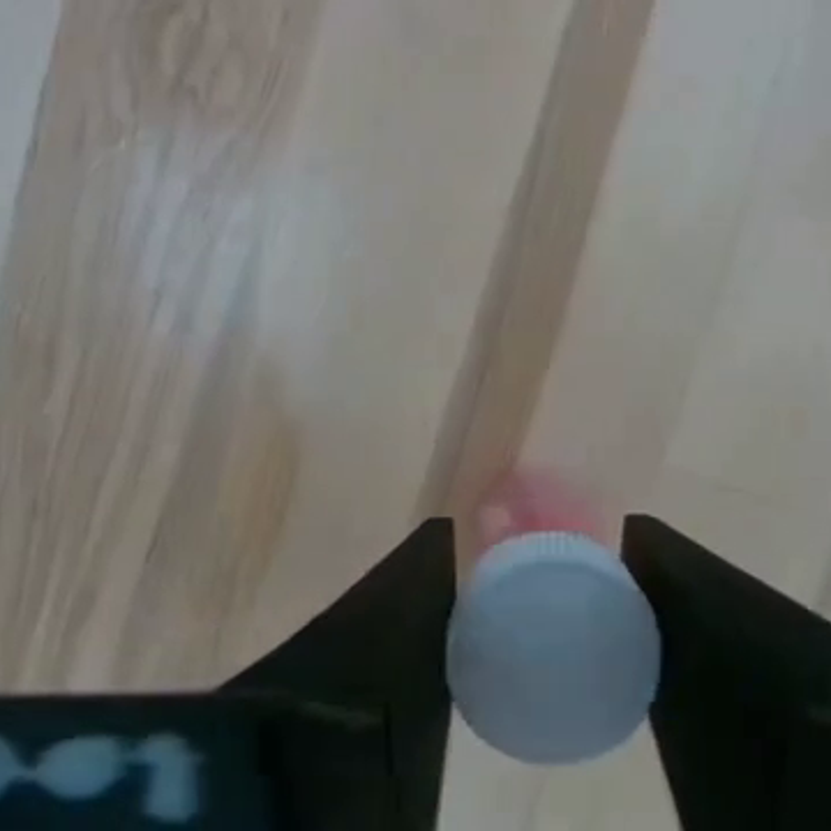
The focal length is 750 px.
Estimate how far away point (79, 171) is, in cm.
13.6
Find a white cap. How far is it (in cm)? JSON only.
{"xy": [555, 635], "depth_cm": 8.5}
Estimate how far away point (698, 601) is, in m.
0.08
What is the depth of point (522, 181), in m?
0.14
